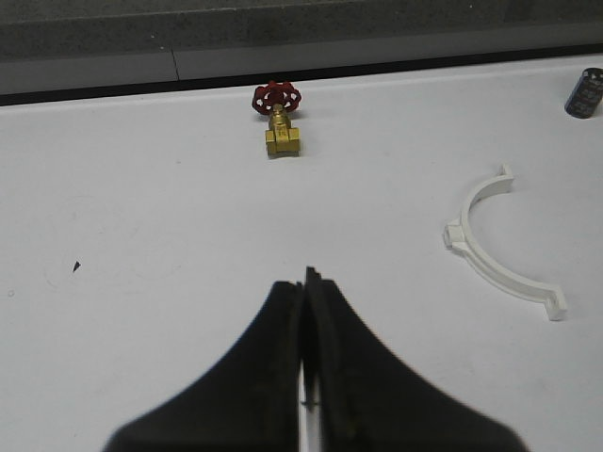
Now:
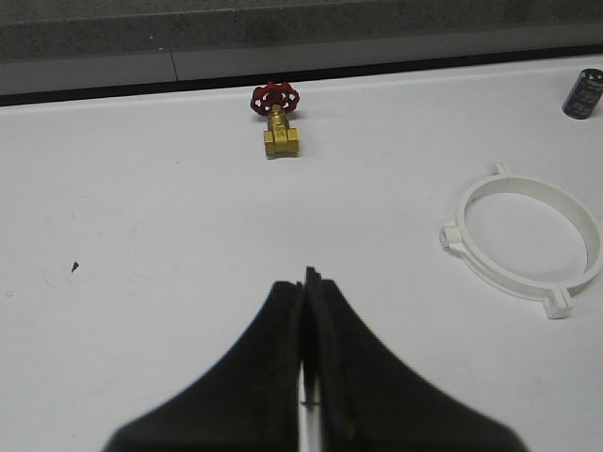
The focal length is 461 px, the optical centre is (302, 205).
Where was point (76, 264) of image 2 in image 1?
[78, 263]
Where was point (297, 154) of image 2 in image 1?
[298, 154]
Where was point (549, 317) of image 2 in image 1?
[551, 319]
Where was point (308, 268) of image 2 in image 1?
[308, 268]
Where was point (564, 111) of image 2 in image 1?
[567, 111]
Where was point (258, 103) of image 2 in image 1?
[260, 102]
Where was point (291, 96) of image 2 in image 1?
[293, 95]
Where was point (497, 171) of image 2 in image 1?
[503, 172]
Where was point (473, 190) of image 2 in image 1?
[475, 190]
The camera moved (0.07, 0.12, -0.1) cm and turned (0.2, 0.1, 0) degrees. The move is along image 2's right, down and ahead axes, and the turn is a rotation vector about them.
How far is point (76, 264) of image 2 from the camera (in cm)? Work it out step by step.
Match in image 1: (78, 263)
Lens distortion: small
Without the rotation = (78, 263) rotated by (-0.2, -0.1, 0) degrees = (77, 265)
Disparity in x = 77 - 76 = 1 px, too small to triangulate
Depth ~ 39.4 cm
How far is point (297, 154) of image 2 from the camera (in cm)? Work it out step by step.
Match in image 1: (298, 154)
Lens distortion: small
Without the rotation = (298, 154) rotated by (-0.2, -0.1, 0) degrees = (297, 156)
Disparity in y = 156 - 154 = 2 px, too small to triangulate
Depth ~ 47.5 cm
